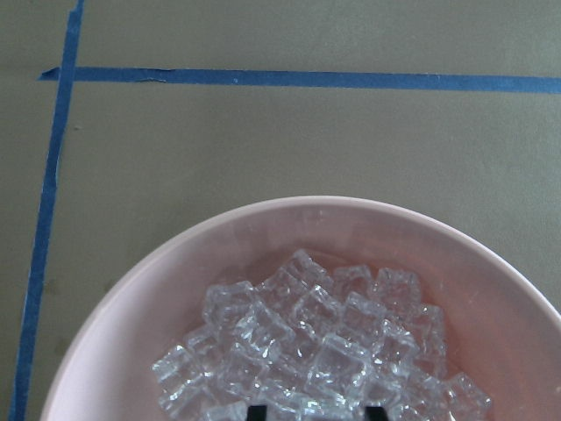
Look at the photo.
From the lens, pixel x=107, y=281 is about 9.8 inches away.
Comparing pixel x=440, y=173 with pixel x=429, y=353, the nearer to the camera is pixel x=429, y=353.
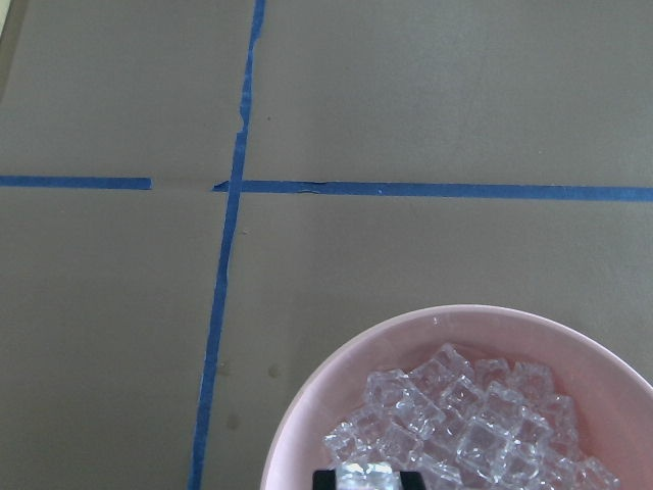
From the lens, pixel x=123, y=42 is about 16.7 inches away.
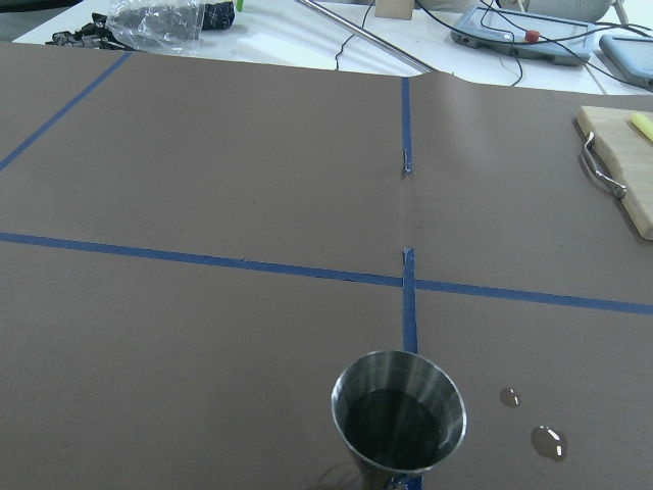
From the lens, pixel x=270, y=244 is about 15.8 inches away.
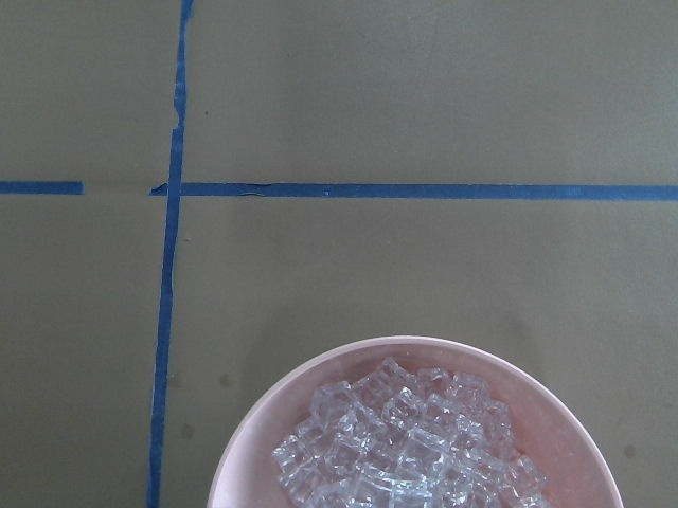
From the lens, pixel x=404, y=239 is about 13.6 inches away.
